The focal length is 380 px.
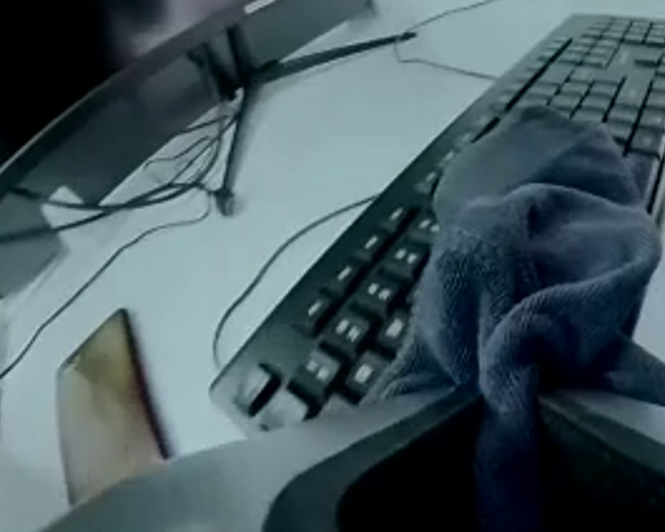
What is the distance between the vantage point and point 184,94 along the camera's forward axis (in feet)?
1.467

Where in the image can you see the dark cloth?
(543, 279)

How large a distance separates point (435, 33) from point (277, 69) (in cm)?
20.6

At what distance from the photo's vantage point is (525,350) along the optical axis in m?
0.090

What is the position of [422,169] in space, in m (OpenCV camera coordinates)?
(0.045, -0.051, 0.193)

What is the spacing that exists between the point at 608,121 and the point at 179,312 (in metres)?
0.281

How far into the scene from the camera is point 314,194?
27.3 centimetres

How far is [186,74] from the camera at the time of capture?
439 millimetres

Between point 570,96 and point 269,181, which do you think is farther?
point 269,181

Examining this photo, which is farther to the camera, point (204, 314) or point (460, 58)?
point (460, 58)

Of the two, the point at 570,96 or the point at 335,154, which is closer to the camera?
the point at 570,96

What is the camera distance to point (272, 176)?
316mm

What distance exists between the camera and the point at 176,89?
43.9cm

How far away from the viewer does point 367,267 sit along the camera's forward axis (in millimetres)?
161

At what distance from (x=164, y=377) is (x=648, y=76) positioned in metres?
0.353

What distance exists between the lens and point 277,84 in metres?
0.482

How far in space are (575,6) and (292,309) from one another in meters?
0.500

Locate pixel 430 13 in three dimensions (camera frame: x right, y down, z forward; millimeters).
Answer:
(125, -393, 503)
